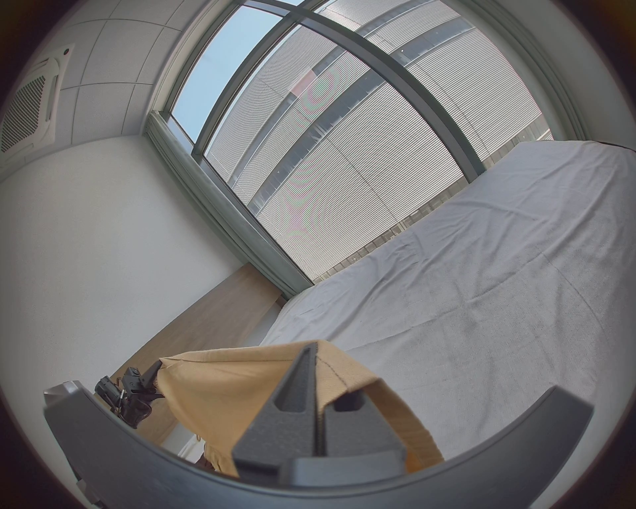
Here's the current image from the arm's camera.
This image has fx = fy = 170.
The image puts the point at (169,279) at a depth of 36 inches.
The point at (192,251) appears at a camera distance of 45 inches.
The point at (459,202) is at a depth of 24 inches.
